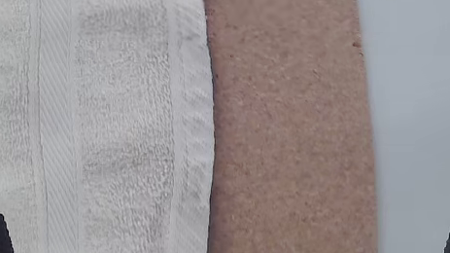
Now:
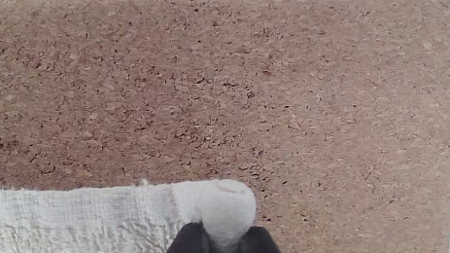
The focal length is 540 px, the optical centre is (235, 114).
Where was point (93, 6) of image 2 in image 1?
out of view
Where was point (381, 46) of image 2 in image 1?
out of view
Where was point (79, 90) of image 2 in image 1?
out of view
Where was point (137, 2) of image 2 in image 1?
out of view
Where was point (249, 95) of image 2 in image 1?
out of view
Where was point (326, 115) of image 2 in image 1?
out of view
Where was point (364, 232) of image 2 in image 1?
out of view
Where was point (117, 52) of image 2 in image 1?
out of view
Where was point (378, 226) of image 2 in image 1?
out of view
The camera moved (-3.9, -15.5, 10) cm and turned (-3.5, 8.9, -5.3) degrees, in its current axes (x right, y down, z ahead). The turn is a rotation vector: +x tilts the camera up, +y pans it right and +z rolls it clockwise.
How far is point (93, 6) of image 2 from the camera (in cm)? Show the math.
Same point in image 1: out of view, so can't triangulate
Depth by eye ≈ 14.3 cm
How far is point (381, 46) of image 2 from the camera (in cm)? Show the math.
Same point in image 1: out of view, so can't triangulate
Depth by eye ≈ 15.0 cm
